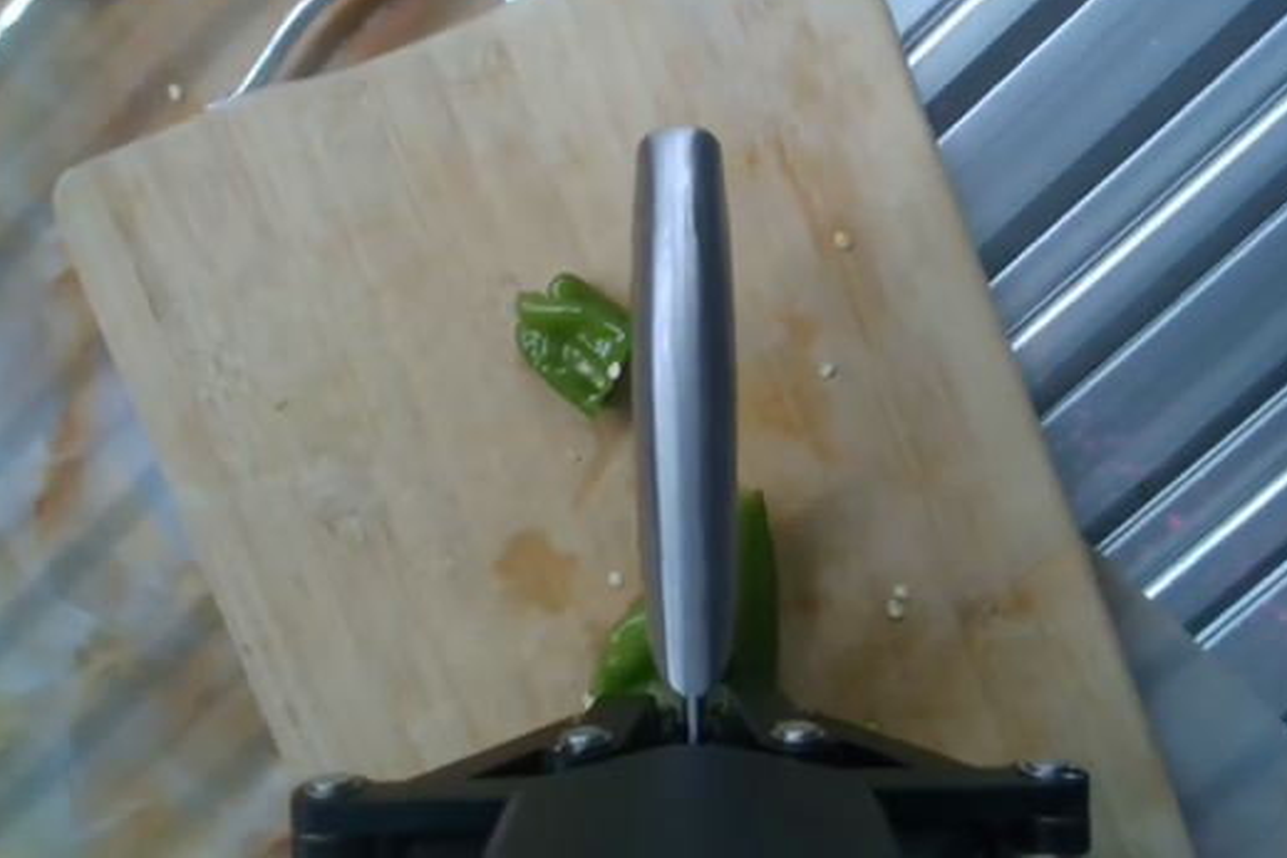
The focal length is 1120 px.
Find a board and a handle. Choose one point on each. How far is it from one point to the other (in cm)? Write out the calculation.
Board: at (311, 239), depth: about 31.4 cm
Handle: at (685, 370), depth: about 15.5 cm
Gap across the image: about 11.6 cm
Depth gap = 31.4 - 15.5 = 15.9 cm
Straight-line distance = sqrt(gap across the image^2 + depth gap^2) = sqrt(11.6^2 + 15.9^2) = 19.7 cm
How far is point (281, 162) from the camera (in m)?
0.313
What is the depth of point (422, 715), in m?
0.325
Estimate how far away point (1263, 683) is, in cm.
32.6
